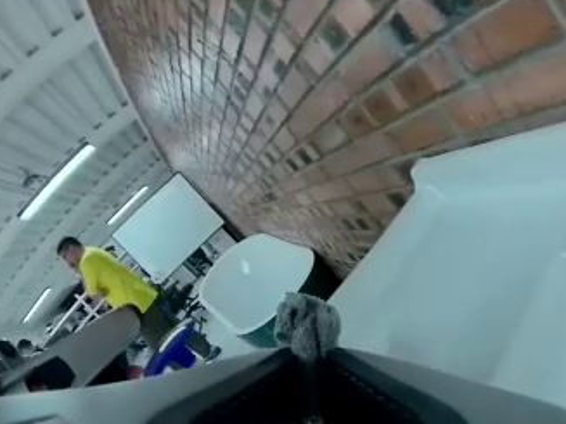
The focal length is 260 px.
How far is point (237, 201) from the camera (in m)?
1.797
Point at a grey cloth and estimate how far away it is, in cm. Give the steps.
Location: (307, 324)
Edge pixels: (277, 312), (336, 342)
Apparent size = sqrt((336 - 277)**2 + (342 - 312)**2) = 66 px
Real size ~ 2.9 cm
Depth = focal length * real size / apparent size = 260 * 2.9 / 66 = 11.4 cm
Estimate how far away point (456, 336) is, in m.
0.204
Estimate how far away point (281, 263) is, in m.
1.477
